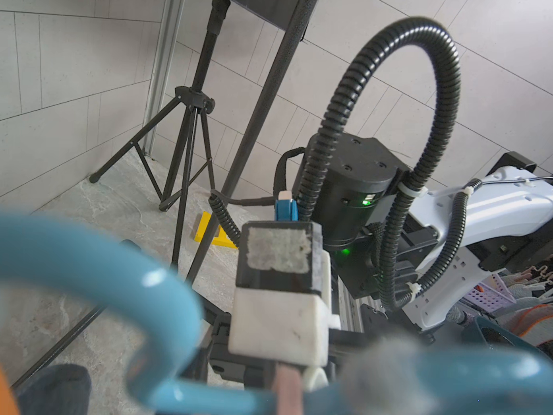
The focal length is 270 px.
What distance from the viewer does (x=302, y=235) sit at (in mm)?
101

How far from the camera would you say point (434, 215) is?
269mm

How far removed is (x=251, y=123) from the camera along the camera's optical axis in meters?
0.31

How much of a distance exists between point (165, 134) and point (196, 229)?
33.0 cm

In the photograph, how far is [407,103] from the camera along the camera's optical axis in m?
0.70

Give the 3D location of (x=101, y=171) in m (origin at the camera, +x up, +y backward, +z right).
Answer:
(0.079, -0.564, -0.407)

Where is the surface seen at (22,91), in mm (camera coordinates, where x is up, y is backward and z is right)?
(159, -336, -369)

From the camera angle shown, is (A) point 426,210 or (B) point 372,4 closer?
(A) point 426,210

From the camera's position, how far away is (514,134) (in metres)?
0.72

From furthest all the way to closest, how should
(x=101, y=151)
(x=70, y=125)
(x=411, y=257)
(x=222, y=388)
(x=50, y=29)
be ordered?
1. (x=101, y=151)
2. (x=70, y=125)
3. (x=50, y=29)
4. (x=411, y=257)
5. (x=222, y=388)

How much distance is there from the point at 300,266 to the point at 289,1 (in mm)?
489

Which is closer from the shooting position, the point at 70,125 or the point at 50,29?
the point at 50,29

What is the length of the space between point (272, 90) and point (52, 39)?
1.150 ft

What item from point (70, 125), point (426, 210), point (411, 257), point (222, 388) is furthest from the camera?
point (70, 125)

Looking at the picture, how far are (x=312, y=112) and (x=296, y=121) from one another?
0.05m

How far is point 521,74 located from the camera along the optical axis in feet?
2.16

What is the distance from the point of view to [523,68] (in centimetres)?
65.3

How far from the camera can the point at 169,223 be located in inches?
24.14

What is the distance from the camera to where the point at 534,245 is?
1.119 feet

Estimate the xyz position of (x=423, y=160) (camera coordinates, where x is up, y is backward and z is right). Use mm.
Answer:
(23, -149, 74)

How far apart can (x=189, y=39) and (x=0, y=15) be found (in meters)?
0.44

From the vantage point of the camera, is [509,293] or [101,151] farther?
[509,293]

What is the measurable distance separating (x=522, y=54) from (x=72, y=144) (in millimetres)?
951
